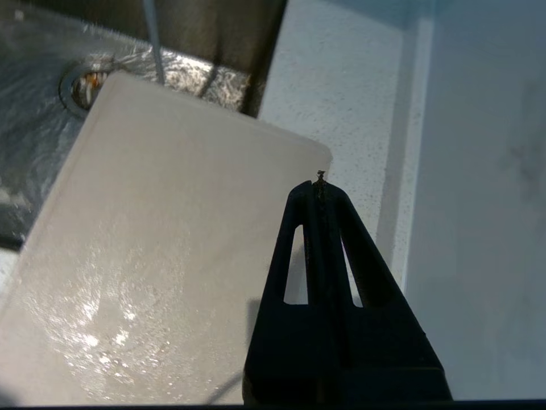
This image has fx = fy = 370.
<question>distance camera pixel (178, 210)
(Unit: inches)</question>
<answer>14.3 in.</answer>
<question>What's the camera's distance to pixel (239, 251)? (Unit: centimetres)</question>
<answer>36.6 cm.</answer>
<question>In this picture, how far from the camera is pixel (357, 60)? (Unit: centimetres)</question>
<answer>45.5 cm.</answer>
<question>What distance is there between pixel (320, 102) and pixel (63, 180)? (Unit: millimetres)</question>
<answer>282 mm.</answer>
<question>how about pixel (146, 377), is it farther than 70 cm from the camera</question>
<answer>No.</answer>
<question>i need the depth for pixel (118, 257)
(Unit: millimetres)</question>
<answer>342 mm.</answer>
